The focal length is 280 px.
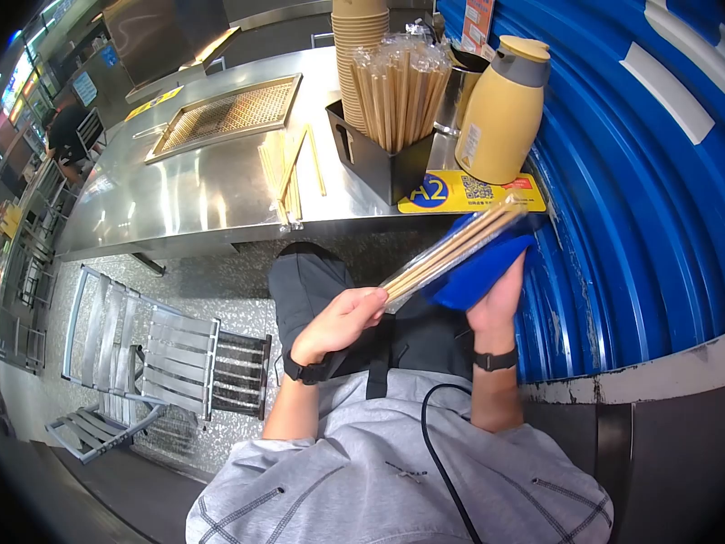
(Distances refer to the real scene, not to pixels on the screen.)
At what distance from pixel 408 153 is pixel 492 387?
36.9 centimetres

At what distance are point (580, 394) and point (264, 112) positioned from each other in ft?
3.291

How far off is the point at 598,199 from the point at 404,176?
331 mm

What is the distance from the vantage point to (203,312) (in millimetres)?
1178

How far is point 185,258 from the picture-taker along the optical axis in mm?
1328

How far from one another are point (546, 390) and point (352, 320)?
0.471 meters

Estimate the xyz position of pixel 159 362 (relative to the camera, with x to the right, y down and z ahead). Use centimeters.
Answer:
(-64.5, 29.2, 67.4)

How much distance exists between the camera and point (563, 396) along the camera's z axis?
0.398 meters

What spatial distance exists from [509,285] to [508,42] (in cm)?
35.7

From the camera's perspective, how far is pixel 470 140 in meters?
0.430

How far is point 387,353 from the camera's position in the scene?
1.639ft

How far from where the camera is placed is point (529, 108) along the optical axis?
1.121 feet

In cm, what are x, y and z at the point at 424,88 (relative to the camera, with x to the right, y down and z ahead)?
(7.2, -21.7, 27.2)

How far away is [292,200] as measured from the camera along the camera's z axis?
1.649 ft

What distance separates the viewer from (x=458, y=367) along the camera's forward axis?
1.624 feet

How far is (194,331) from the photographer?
2.324ft

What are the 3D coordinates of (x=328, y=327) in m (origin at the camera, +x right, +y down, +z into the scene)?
(-0.042, 0.068, 0.337)
